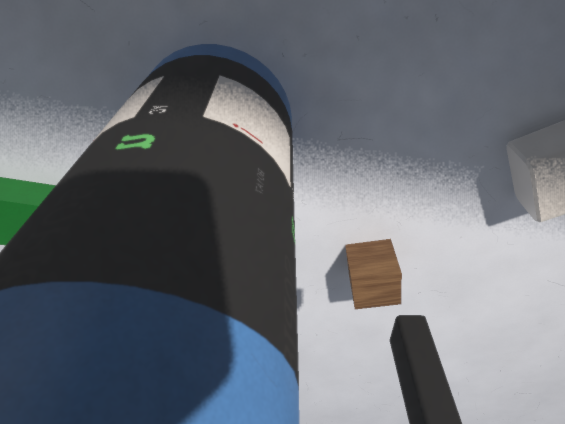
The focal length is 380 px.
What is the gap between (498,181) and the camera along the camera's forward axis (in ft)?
0.627

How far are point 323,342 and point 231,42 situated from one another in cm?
21.4

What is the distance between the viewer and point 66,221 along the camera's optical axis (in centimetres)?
6.7

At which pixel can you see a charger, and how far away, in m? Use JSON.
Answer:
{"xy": [563, 165], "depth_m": 0.156}

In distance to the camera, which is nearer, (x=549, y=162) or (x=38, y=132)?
(x=549, y=162)

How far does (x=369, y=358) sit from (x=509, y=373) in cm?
11.8

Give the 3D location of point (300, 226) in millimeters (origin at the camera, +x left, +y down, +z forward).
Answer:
(-10, 8, 211)

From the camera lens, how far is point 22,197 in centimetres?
18.4

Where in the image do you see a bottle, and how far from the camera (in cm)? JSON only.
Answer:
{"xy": [153, 276], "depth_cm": 5.9}

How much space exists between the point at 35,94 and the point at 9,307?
146mm

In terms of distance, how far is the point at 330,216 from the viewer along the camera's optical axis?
0.206 metres

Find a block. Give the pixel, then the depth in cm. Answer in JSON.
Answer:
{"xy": [374, 274], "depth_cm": 19.9}

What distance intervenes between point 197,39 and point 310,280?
0.495ft

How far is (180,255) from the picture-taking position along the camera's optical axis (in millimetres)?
63

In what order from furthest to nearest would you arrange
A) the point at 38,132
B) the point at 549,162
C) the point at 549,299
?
the point at 549,299
the point at 38,132
the point at 549,162

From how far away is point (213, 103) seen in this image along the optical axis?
109 millimetres

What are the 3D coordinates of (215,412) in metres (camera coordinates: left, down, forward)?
(0.008, 0.025, 0.049)

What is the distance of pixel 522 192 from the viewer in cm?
18.1

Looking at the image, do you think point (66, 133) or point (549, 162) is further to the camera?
point (66, 133)

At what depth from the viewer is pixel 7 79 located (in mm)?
161
